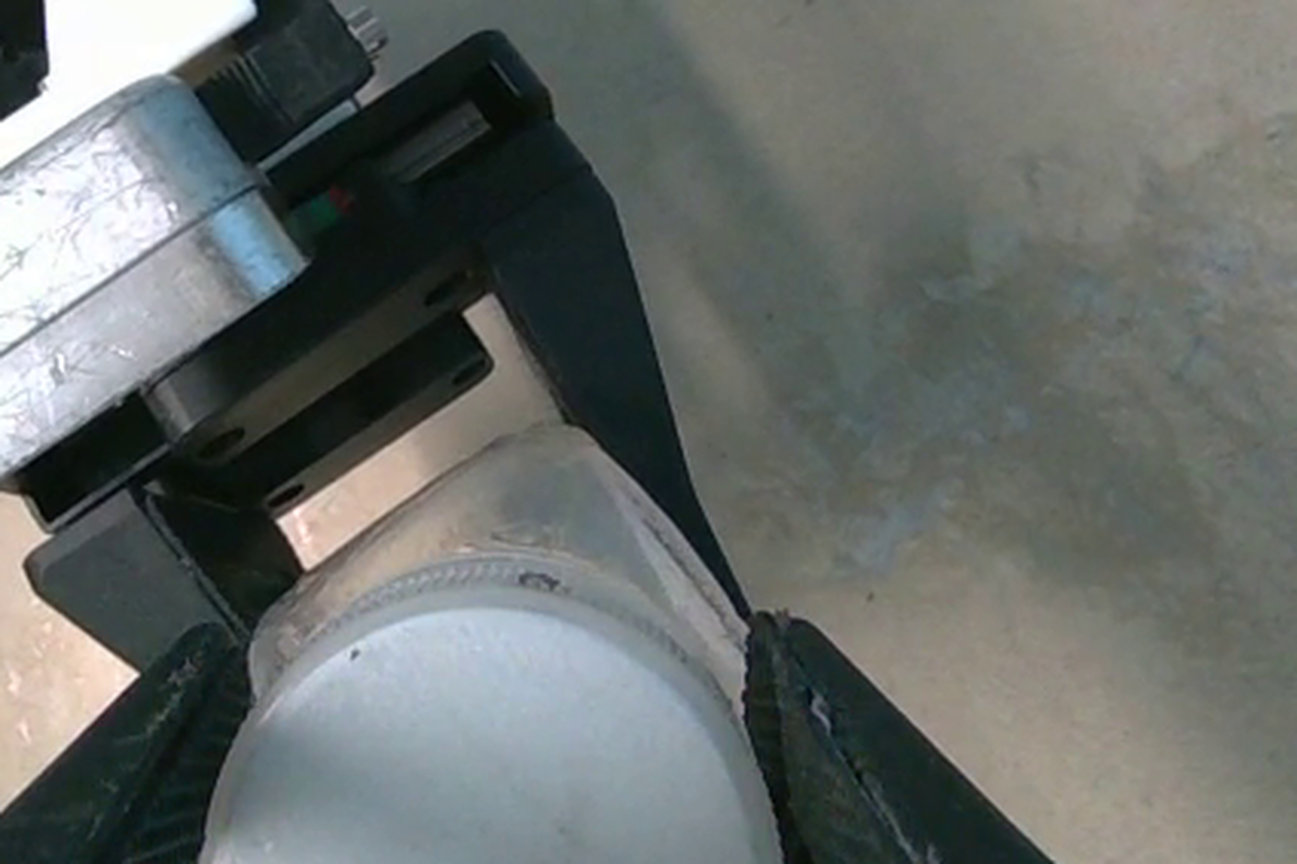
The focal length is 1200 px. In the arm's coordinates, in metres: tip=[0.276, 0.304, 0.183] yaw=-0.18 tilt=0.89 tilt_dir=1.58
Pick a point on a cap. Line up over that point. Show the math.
Cap: at (483, 810)
Spot straight below the gripper: (501, 687)
Error right in the image ≈ 0.003 m
Error up in the image ≈ -0.009 m
Image right, in the arm's axes = (cos(yaw), sin(yaw)) = (cos(-0.18), sin(-0.18)) = (0.984, -0.179)
Image up, in the arm's axes = (-sin(yaw), cos(yaw)) = (0.179, 0.984)
Move = error right × image right + error up × image up = 0.003 × (0.984, -0.179) + (-0.009) × (0.179, 0.984) = (0.001, -0.009) m
Target = tip + move = (0.276, 0.304) + (0.001, -0.009) = (0.277, 0.295) m
Distance to move = √(0.001² + (-0.009)²) = 0.009 m
Already lined up (within 0.02 m)? 0.009 < 0.02, so yes
